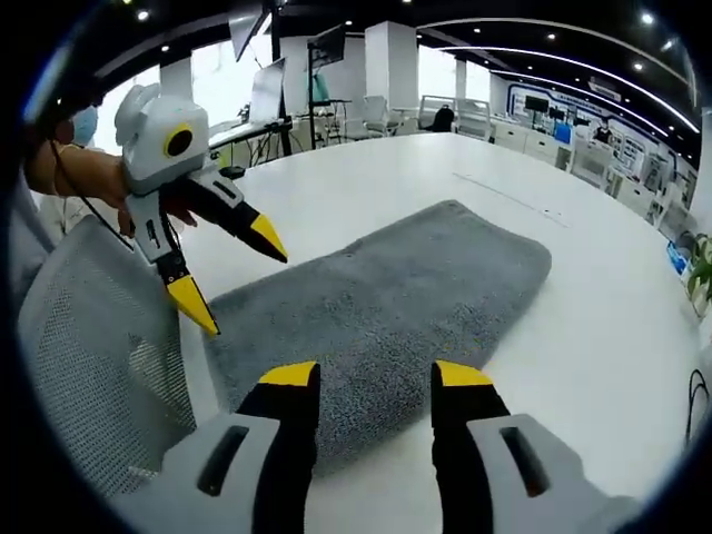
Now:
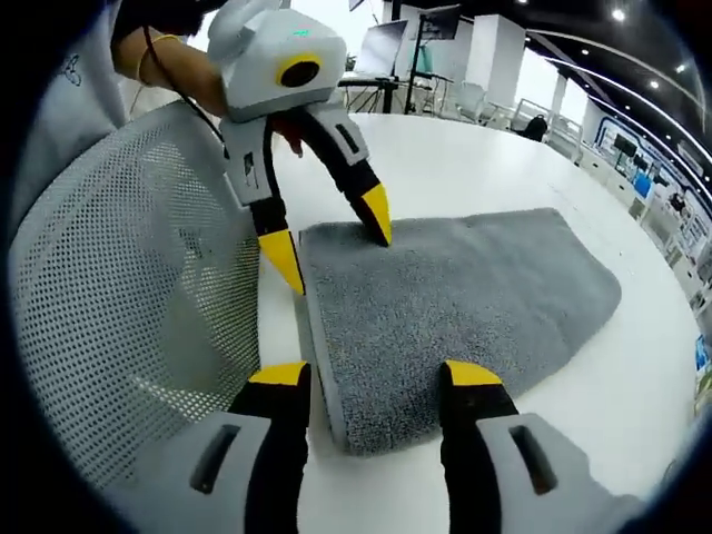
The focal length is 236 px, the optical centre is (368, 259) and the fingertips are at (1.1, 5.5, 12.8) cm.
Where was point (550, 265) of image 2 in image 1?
[453, 260]
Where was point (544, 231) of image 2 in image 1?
[441, 228]
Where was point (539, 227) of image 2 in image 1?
[433, 226]
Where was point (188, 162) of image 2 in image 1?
[106, 270]
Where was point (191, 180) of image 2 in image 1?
[113, 285]
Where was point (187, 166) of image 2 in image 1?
[106, 273]
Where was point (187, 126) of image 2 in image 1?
[97, 236]
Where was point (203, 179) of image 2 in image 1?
[121, 282]
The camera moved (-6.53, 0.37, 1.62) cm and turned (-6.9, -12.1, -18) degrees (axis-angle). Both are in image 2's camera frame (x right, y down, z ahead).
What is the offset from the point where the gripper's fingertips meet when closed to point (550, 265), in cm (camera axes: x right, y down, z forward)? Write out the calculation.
In image 1: (453, 260)
Lens distortion: too large to triangulate
Depth by eye ~ 19.6 cm
Right of the camera ~ 19.4 cm
Down from the camera ~ 0.7 cm
From the fingertips = (right, down, depth) - fingertips = (19.4, 0.7, 19.6) - (1.1, 5.5, 12.8) = (18.3, -4.8, 6.8) cm
Between the fingers? no
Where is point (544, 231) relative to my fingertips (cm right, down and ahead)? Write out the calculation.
In image 1: (441, 228)
Lens distortion: too large to triangulate
Depth by eye ~ 23.5 cm
Right of the camera ~ 22.3 cm
Down from the camera ~ -3.4 cm
From the fingertips = (right, down, depth) - fingertips = (22.3, -3.4, 23.5) - (1.1, 5.5, 12.8) = (21.2, -8.9, 10.7) cm
Between the fingers? no
